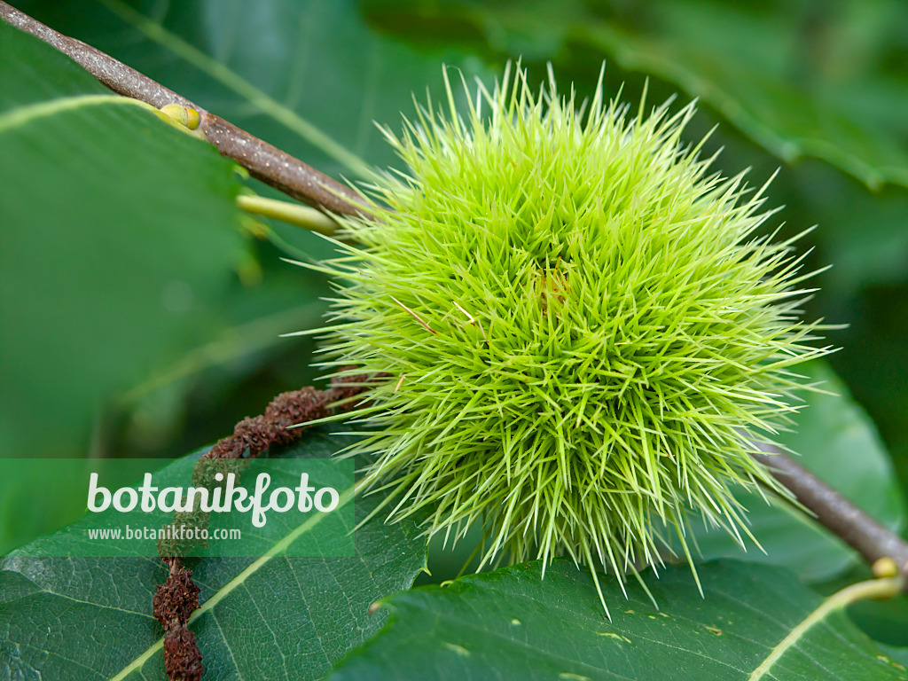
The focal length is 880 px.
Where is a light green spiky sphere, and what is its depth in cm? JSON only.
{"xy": [565, 326], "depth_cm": 10.7}
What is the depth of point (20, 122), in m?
0.089
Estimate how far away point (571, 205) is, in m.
0.113
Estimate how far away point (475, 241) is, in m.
0.112
